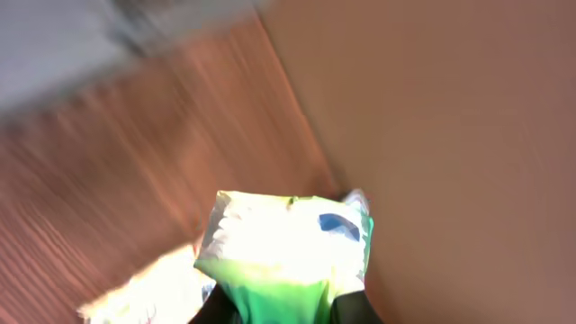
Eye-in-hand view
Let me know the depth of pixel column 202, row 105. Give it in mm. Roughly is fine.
510 mm
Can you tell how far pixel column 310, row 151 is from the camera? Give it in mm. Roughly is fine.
701 mm
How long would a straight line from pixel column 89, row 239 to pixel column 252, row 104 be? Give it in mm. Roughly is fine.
354 mm
